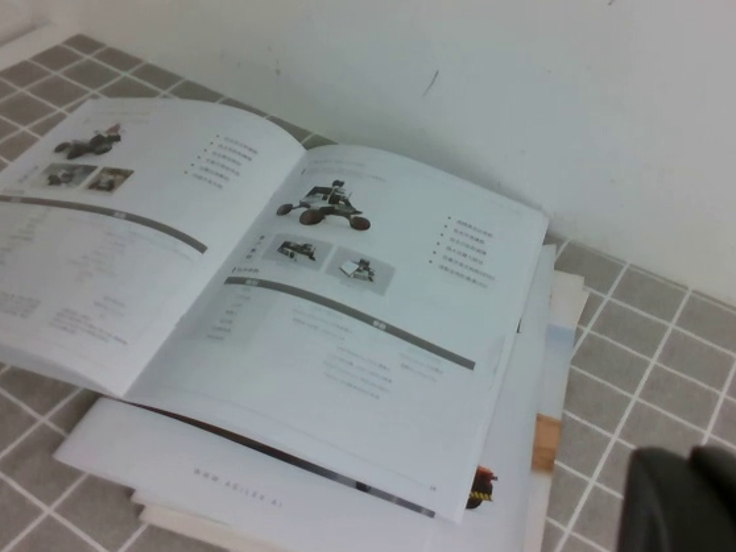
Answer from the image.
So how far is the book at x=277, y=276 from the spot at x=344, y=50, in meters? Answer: 0.21 meters
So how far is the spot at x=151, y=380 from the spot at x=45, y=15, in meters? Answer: 0.51 meters
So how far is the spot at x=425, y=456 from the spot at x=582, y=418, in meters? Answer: 0.12 meters
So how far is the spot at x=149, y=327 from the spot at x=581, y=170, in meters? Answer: 0.33 meters
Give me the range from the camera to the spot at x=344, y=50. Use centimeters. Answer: 65 centimeters
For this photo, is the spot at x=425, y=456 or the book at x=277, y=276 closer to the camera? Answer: the spot at x=425, y=456
